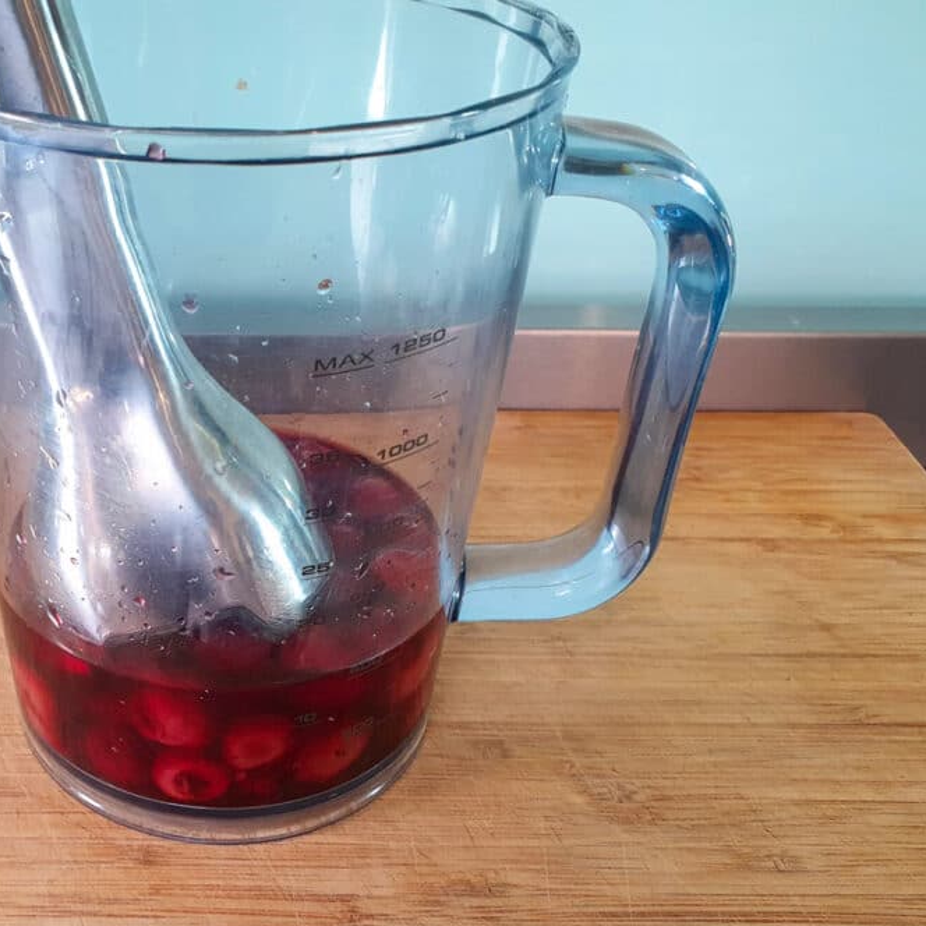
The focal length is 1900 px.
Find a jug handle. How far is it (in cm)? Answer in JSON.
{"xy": [646, 392], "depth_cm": 42.5}
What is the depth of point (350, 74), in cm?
45.0
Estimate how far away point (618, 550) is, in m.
0.442
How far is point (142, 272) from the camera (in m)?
0.381
